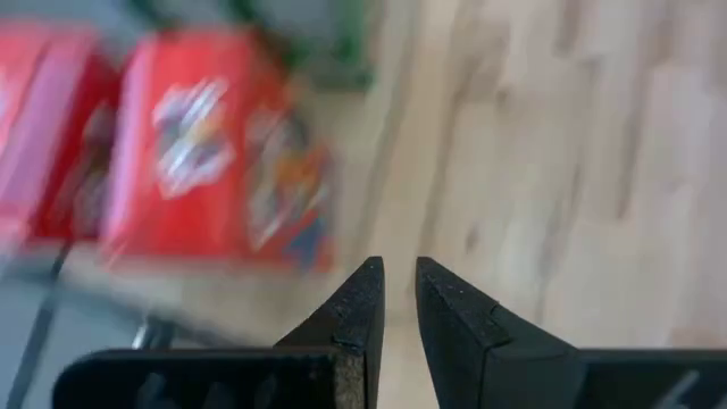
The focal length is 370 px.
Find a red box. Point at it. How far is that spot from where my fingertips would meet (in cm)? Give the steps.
Where the fingertips would meet: pixel (400, 272), depth ≈ 11.0 cm
Red box: pixel (59, 80), depth ≈ 11.8 cm
Ahead = object depth − fingertip depth = 11.8 − 11.0 = 0.8 cm
Right of the fingertips ≈ -11.0 cm
Down from the fingertips ≈ -6.1 cm
Total distance = √(ahead² + right² + down²) = √(0.8² + (-11.0)² + (-6.1)²) = 12.6 cm
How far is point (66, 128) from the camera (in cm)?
11.9
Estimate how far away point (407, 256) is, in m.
0.354
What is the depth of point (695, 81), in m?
0.331
